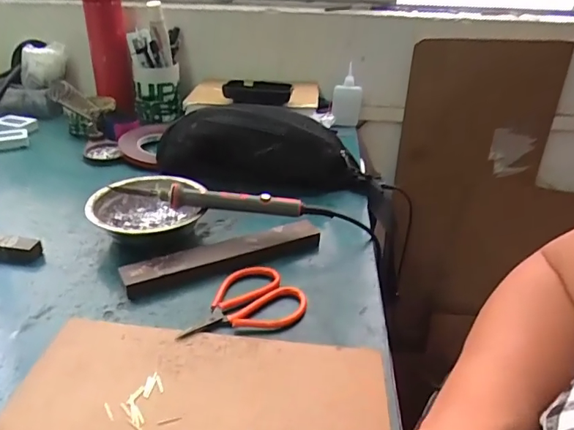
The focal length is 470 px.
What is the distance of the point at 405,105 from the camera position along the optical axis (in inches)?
32.35

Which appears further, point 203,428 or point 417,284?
point 417,284

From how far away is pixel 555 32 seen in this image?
28.32 inches

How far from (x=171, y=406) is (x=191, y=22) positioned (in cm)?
67.7

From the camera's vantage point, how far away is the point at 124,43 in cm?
77.4

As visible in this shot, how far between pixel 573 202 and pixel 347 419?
762 millimetres

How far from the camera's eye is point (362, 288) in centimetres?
46.1

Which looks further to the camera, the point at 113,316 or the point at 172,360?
the point at 113,316

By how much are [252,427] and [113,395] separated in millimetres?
103

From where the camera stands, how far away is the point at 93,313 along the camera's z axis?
408mm

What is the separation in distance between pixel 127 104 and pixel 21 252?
1.386 feet

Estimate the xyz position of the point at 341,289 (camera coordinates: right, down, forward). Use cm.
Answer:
(5.2, 7.2, 46.0)

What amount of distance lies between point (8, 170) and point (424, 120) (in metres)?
0.665

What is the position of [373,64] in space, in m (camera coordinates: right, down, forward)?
(0.134, -0.234, 0.749)

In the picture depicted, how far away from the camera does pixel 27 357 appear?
35.9 cm

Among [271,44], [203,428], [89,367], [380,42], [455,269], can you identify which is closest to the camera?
[203,428]

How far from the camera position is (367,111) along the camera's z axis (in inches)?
32.47

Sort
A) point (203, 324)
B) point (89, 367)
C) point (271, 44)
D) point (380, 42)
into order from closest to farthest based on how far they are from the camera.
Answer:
point (89, 367) < point (203, 324) < point (380, 42) < point (271, 44)

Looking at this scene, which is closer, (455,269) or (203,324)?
(203,324)

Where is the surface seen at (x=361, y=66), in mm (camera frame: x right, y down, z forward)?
(115, -231, 750)

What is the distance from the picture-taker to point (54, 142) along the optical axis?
2.432 feet

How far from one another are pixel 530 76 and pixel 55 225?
0.722 metres

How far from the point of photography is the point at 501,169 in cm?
85.7
